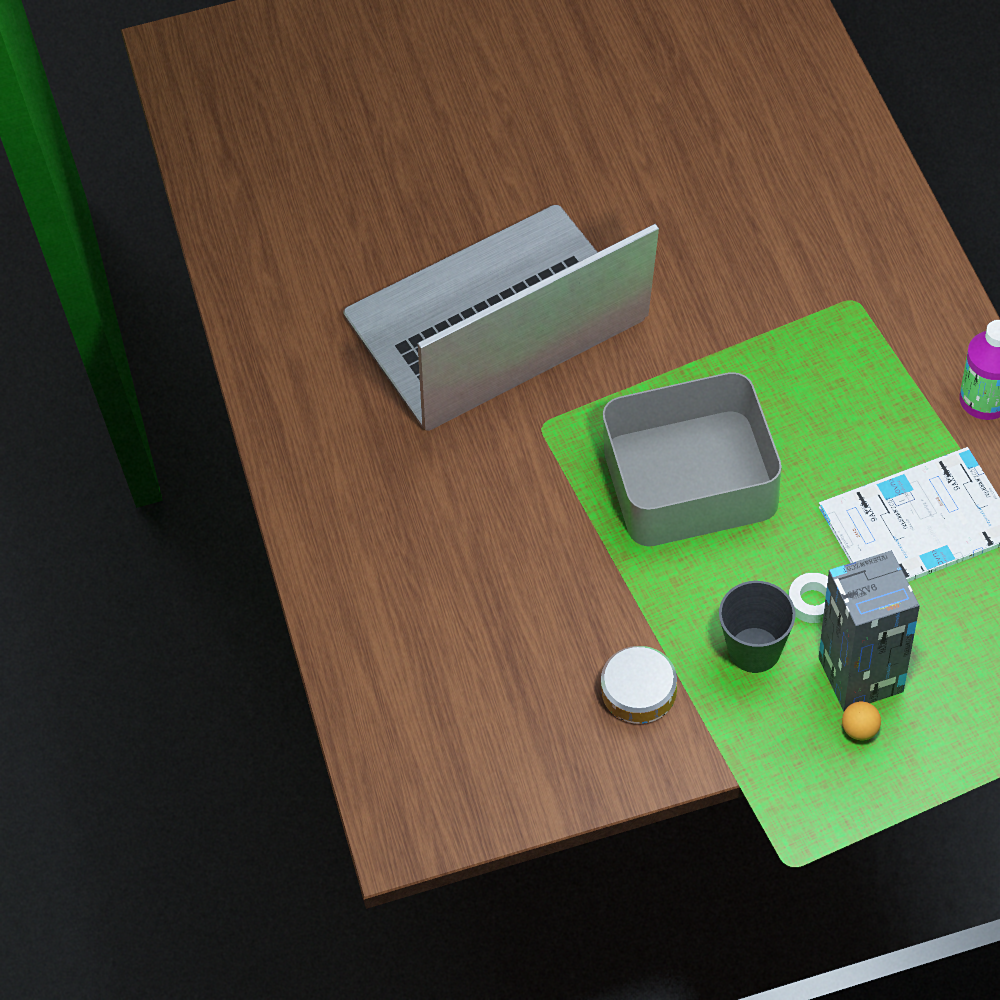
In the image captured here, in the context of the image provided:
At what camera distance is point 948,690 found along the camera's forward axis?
8.260 feet

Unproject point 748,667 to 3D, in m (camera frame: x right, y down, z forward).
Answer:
(0.280, 0.189, 2.532)

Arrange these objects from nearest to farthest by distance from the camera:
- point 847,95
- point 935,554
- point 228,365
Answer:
point 935,554 → point 228,365 → point 847,95

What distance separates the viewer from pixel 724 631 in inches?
97.96

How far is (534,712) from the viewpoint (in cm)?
253.5

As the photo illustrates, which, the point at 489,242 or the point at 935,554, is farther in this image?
the point at 489,242

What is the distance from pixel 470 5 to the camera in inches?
123.84

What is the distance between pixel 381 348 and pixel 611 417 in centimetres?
32.2

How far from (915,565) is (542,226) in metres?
0.679

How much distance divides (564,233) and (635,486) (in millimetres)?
396

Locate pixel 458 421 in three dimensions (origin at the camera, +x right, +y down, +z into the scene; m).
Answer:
(-0.051, -0.097, 2.760)

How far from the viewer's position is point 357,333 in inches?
111.49

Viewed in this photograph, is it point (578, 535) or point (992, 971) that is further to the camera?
point (578, 535)

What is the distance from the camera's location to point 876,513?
8.655 ft

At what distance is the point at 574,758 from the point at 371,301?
0.691 metres

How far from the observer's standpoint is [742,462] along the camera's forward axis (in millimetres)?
2697

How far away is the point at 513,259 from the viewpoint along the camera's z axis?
2878 mm
